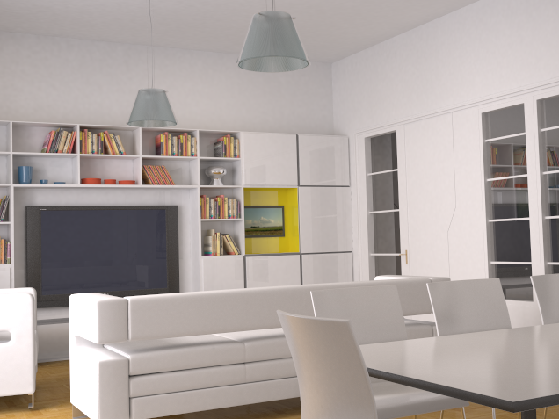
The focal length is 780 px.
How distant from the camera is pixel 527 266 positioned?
23.4 ft

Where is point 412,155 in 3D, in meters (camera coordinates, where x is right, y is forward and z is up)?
(1.50, 8.68, 0.61)

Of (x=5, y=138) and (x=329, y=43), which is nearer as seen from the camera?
(x=5, y=138)

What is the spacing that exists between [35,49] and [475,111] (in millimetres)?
4784

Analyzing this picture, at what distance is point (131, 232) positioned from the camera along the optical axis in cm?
887

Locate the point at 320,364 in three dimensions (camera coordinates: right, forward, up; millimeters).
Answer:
(128, 2429, -483)

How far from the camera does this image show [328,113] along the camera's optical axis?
33.6 ft

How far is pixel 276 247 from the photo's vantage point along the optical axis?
31.9ft

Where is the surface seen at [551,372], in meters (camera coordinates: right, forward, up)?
(0.85, 2.40, -0.51)

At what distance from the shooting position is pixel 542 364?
2.54 m

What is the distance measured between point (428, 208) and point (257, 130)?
2542 millimetres

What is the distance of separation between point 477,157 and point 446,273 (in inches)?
51.2

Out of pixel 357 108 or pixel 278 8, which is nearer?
pixel 278 8

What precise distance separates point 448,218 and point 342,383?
5982mm

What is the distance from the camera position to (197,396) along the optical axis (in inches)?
193

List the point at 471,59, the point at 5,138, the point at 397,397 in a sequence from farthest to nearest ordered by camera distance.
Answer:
the point at 5,138, the point at 471,59, the point at 397,397

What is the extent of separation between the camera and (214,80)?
956cm

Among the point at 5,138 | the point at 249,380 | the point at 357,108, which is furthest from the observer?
the point at 357,108

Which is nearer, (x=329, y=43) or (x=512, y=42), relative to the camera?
(x=512, y=42)

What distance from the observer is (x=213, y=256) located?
9.06 m

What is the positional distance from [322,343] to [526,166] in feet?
17.3

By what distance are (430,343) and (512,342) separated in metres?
0.33

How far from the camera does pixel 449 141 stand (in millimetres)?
8079
